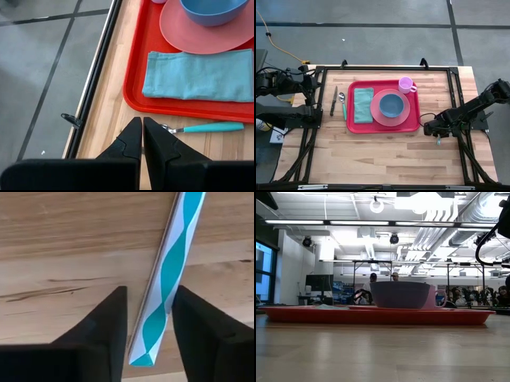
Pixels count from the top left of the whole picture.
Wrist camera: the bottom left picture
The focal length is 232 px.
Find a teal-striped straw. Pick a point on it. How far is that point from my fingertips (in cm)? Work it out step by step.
Where the fingertips would meet: pixel (148, 293), depth: about 10.9 cm
Teal-striped straw: pixel (174, 254), depth: about 9.1 cm
Ahead = object depth - fingertip depth = 9.1 - 10.9 = -1.8 cm
Right of the fingertips: about 0.9 cm
Down from the fingertips: about -1.8 cm
Distance = sqrt(ahead^2 + right^2 + down^2) = sqrt((-1.8)^2 + 0.9^2 + (-1.8)^2) = 2.7 cm
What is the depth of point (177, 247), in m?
0.089
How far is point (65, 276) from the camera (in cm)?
9.4
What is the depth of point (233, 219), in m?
0.087
